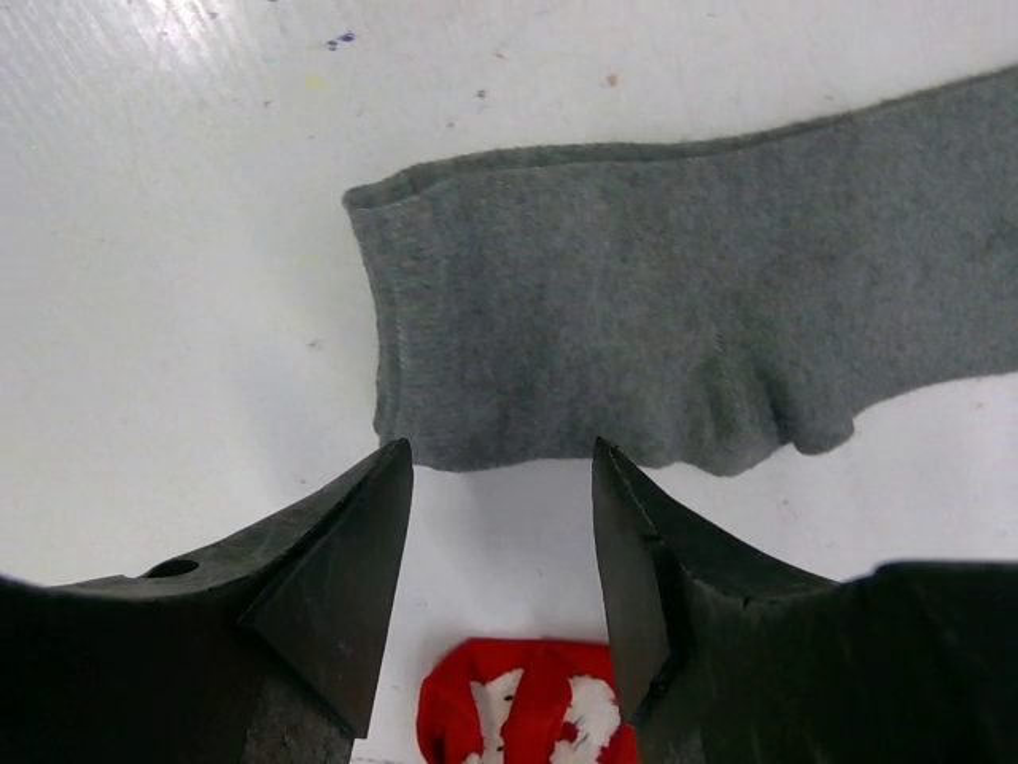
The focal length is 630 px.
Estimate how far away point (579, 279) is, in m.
0.169
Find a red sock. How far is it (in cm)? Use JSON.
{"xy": [524, 717], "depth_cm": 22.6}
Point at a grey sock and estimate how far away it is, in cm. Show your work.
Pixel: (668, 350)
Endpoints: (679, 146), (733, 474)
Span in pixels = sqrt((733 - 679)^2 + (474 - 146)^2) = 332 px
Actual span ≈ 9.8 cm
Distance = focal length * actual span / span in pixels = 630 * 9.8 / 332 = 18.6 cm
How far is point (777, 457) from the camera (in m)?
0.204
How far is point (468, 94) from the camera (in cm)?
14.7
